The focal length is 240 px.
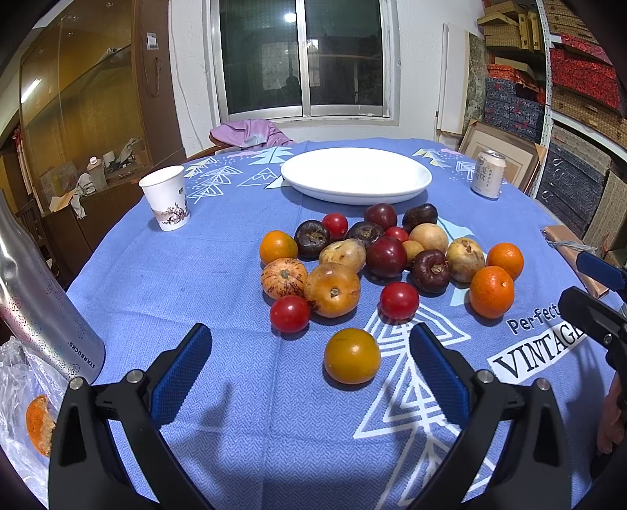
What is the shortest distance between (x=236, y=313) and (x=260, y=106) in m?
1.55

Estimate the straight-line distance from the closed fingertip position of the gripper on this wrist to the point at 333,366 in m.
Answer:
0.04

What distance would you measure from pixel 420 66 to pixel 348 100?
554 millimetres

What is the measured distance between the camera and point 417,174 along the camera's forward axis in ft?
1.27

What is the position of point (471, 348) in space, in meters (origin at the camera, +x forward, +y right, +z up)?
(0.155, 0.132, -0.074)

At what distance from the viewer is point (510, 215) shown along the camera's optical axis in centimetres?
31.9

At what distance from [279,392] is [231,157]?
603 mm

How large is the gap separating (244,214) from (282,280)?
0.18 m

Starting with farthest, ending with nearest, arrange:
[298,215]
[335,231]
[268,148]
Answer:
1. [268,148]
2. [298,215]
3. [335,231]

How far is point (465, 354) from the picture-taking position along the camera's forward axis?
0.15 m

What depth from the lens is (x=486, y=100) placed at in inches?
41.76

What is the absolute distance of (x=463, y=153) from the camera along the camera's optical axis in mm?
1278

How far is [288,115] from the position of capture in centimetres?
136.4

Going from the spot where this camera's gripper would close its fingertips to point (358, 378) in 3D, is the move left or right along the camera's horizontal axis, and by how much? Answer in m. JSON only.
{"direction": "right", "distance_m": 0.030}

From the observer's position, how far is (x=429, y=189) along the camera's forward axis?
39.4 cm

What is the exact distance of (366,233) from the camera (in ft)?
0.82

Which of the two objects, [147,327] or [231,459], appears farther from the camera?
[147,327]

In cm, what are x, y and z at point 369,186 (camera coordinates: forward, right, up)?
(38.2, 10.0, 12.0)

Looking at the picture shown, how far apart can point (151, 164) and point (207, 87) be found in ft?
1.95

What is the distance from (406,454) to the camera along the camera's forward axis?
10.1 cm

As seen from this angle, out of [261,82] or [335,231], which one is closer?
[335,231]

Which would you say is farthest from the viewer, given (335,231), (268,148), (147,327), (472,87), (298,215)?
(472,87)

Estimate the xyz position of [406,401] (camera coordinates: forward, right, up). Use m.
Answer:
(0.131, 0.065, -0.096)

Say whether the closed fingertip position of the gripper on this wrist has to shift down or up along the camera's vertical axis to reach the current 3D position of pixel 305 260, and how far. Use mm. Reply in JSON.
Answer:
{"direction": "up", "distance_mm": 32}

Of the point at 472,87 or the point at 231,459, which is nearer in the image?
the point at 231,459

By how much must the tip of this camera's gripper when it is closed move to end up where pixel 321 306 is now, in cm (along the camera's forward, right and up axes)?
(4.9, 0.9, -0.2)

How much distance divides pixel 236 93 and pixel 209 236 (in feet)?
4.78
